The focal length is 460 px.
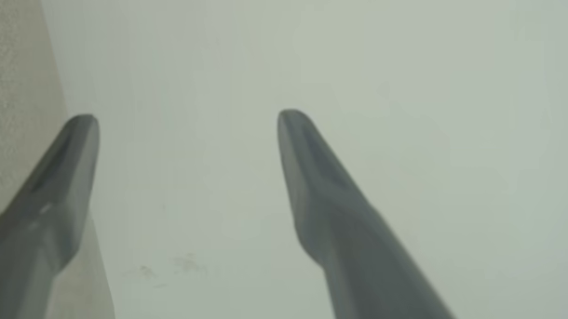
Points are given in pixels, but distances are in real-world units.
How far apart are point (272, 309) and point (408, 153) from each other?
0.498 m

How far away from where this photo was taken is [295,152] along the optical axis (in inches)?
3.67

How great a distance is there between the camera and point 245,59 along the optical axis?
2.069ft

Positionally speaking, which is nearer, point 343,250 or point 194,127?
point 343,250

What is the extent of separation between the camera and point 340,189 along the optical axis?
0.084 m

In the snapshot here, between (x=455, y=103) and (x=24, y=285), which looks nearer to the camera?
(x=24, y=285)

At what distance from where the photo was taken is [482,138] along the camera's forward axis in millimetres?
797

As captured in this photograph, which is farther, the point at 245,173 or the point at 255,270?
the point at 255,270

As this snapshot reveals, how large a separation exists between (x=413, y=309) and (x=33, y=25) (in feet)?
1.050

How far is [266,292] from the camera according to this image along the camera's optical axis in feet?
3.376

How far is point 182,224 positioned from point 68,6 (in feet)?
1.497

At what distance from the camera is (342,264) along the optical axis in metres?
0.077

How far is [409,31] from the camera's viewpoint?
641 millimetres

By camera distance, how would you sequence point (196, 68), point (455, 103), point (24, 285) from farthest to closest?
point (455, 103)
point (196, 68)
point (24, 285)

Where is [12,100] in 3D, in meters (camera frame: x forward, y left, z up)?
(0.267, 0.173, 0.036)

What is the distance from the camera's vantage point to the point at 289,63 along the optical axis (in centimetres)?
64.7

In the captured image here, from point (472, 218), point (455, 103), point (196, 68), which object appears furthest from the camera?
point (472, 218)

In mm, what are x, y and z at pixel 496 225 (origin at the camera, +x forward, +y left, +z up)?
(961, -399, -121)

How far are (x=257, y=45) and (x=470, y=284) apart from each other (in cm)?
71.8

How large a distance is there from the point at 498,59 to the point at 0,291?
0.741 m

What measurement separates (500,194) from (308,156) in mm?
894

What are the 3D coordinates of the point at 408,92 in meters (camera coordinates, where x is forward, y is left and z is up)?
(0.714, -0.184, 0.103)

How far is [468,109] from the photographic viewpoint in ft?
2.464
